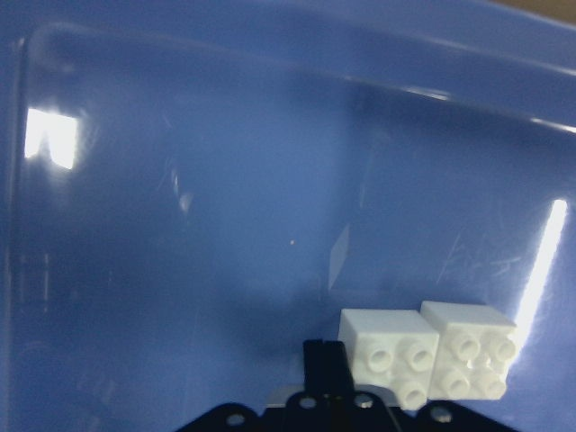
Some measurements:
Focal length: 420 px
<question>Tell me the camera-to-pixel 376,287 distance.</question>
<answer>Roughly 16.3 cm.</answer>
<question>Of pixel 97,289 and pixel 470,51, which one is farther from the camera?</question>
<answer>Pixel 97,289.</answer>
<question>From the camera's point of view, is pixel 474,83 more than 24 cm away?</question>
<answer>No.</answer>
